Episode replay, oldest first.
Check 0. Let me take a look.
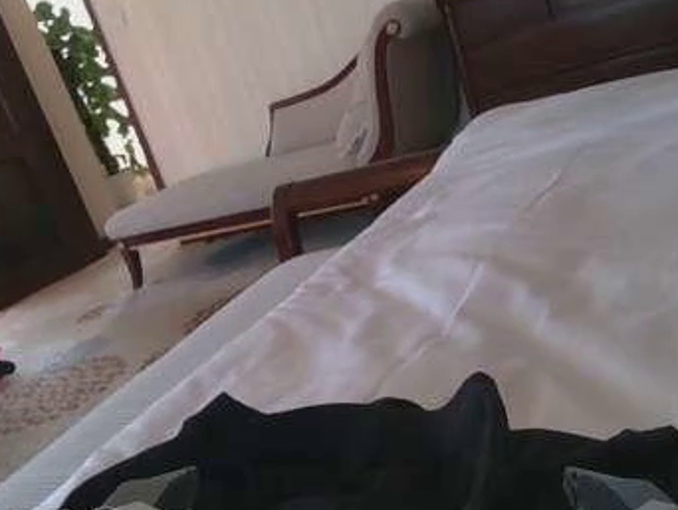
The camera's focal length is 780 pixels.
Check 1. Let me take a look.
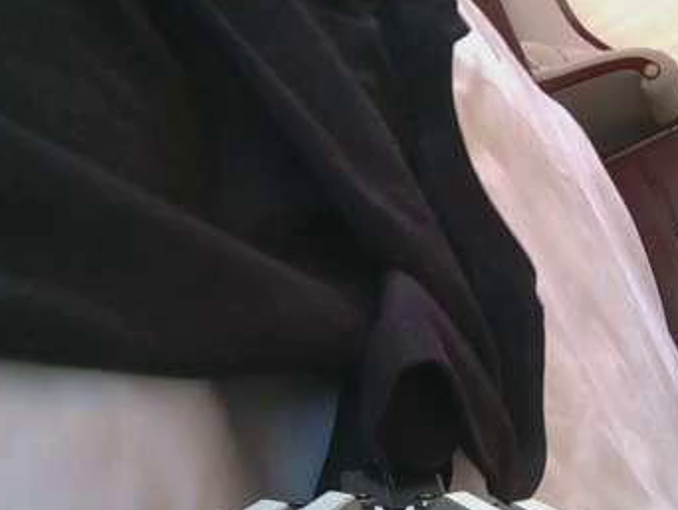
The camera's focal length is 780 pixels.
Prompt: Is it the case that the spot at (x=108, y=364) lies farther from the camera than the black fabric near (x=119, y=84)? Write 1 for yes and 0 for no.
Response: 0

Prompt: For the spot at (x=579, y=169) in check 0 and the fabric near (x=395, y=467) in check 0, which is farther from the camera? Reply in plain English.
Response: Comparing how far the spot at (x=579, y=169) in check 0 and the fabric near (x=395, y=467) in check 0 are from the camera, the farther is the spot at (x=579, y=169) in check 0.

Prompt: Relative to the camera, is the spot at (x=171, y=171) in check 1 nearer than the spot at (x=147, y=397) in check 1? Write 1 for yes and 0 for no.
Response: 0

